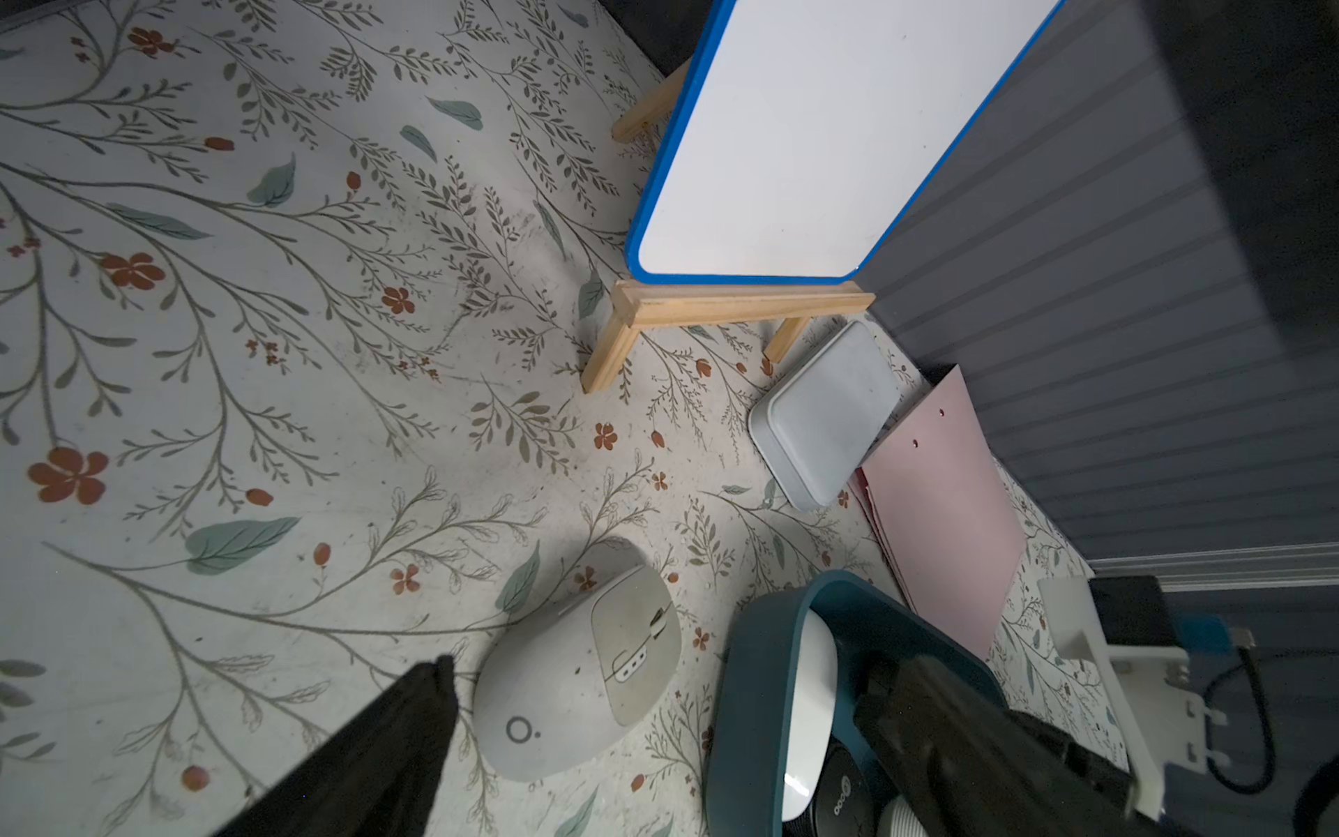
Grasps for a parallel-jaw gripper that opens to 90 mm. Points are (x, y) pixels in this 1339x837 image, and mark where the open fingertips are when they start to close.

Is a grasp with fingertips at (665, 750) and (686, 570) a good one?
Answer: No

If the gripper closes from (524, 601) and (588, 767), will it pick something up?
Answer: Yes

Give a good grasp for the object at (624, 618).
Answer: [[556, 573], [618, 749]]

